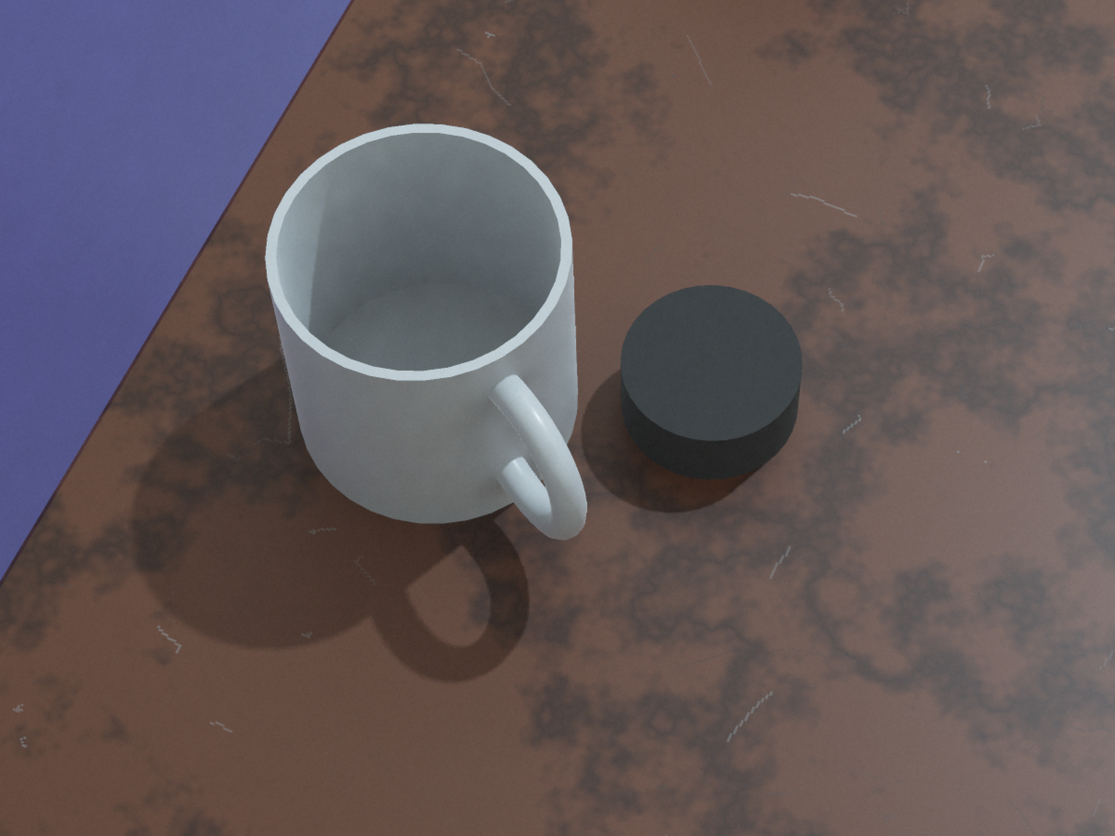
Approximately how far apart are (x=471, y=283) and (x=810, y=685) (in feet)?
0.545

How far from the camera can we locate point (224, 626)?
772 millimetres

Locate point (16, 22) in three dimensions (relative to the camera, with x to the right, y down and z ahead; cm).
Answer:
(-23.4, -17.1, 115.5)

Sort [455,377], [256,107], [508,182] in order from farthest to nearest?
1. [256,107]
2. [508,182]
3. [455,377]

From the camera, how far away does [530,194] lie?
0.757 metres

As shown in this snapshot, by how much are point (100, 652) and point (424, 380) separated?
0.135 m

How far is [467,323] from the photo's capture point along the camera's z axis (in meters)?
0.817

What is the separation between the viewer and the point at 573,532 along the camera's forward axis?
0.740m

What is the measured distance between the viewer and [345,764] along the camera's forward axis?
0.750m

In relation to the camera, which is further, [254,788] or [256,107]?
[256,107]

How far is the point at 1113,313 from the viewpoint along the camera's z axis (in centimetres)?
81.7

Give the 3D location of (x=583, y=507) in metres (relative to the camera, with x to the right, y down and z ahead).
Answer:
(0.007, 0.025, 0.732)

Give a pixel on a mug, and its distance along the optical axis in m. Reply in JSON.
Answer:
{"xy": [427, 295], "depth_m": 0.822}

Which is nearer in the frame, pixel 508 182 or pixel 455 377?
pixel 455 377

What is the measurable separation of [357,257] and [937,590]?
198 millimetres

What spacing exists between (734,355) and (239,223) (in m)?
0.168

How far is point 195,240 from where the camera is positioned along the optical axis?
1.434 metres

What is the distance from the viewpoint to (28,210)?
1.230 m
